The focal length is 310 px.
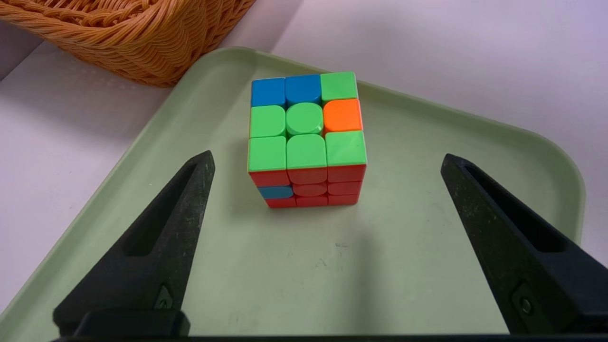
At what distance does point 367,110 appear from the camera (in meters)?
0.22

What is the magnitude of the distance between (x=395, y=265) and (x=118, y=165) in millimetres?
188

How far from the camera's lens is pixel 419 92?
0.22 m

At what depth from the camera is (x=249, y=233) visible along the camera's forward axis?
18.9cm

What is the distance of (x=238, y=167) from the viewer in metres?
0.21

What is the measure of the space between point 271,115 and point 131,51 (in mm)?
94

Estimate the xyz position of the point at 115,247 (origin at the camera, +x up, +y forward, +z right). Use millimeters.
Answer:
(-19, 76, -47)

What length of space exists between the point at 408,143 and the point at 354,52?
92 mm

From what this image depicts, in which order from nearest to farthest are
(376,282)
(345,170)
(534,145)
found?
(345,170) < (376,282) < (534,145)

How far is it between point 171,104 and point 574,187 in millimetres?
268

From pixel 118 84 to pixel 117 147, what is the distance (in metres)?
0.06

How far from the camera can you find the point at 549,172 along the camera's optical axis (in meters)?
0.19

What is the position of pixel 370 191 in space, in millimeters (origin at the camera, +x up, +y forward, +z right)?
(-11, 193, 42)

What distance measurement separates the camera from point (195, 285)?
0.18 m

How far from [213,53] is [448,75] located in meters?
0.18

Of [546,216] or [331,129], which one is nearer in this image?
[331,129]

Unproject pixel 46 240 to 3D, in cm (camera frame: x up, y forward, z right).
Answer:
(-4.4, 20.0, -16.9)

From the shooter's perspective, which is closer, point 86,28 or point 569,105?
point 86,28

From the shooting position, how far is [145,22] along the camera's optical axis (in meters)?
0.15

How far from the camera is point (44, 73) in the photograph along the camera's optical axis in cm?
26.5

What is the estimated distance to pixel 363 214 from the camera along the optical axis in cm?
18.7

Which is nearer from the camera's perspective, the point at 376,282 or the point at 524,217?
the point at 524,217

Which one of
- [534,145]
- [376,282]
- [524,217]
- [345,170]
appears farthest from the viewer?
[534,145]
